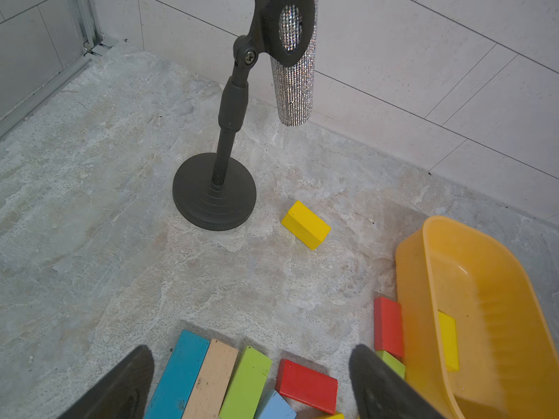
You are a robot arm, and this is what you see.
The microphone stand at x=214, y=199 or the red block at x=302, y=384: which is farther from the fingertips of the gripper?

the microphone stand

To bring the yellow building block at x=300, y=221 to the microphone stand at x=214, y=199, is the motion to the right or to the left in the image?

left

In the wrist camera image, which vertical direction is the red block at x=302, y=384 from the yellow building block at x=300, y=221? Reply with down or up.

down

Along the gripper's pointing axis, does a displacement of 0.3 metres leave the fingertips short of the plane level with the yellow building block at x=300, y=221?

no

